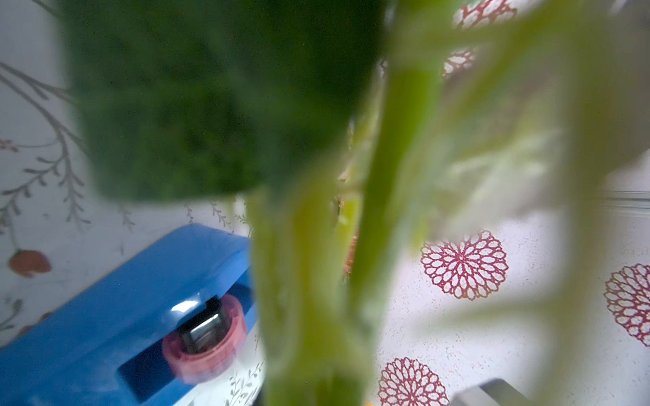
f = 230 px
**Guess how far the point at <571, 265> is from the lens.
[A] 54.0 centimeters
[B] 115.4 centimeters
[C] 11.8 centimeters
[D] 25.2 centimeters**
A

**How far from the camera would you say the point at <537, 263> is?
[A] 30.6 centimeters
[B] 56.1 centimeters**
B

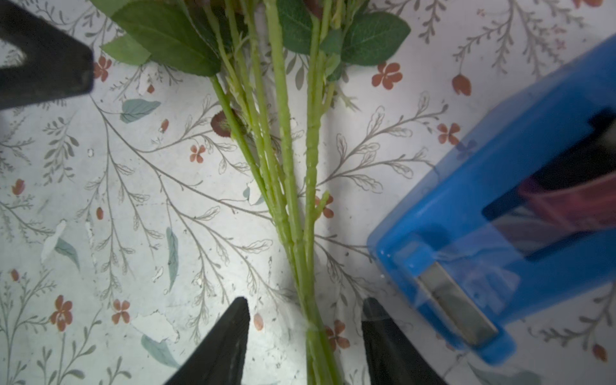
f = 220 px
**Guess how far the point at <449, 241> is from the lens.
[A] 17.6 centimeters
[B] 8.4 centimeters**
B

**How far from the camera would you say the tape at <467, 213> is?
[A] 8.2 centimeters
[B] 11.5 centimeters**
A

